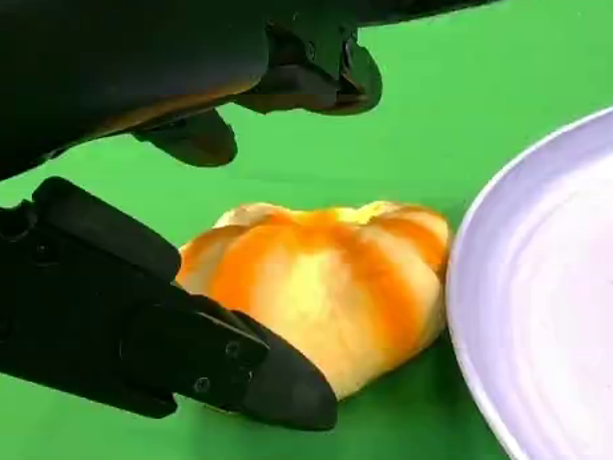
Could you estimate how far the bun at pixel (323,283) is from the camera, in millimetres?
151 mm.
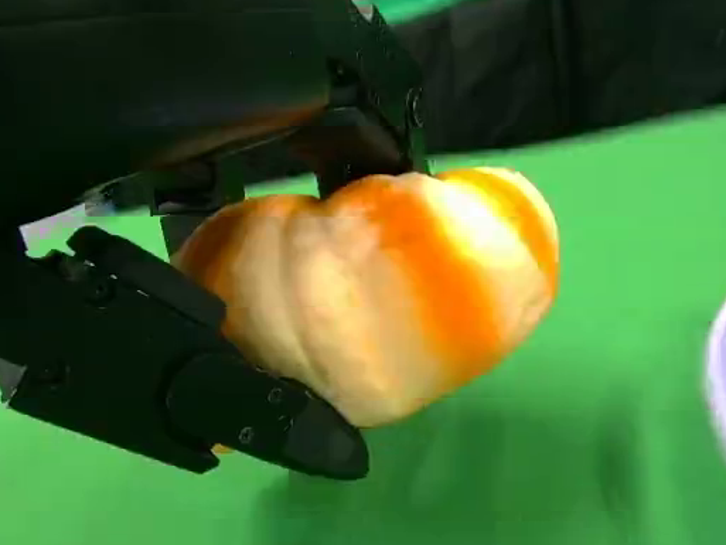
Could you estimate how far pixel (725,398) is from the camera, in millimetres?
132 mm.
